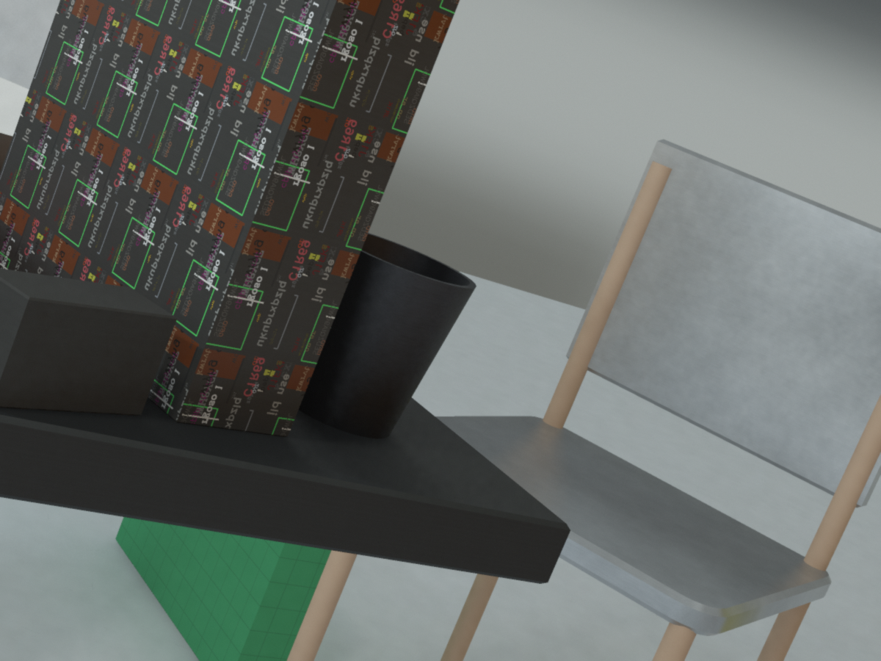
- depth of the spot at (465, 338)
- 16.5 feet
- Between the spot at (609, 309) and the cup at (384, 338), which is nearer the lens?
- The cup at (384, 338)
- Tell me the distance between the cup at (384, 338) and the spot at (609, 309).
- 4.3 feet
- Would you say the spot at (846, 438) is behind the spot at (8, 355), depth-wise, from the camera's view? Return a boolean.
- True
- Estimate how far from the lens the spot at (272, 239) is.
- 1.9 feet
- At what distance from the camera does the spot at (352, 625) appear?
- 7.7 feet
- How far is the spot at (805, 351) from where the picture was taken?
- 6.0 feet
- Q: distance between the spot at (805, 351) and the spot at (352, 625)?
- 2.9 feet
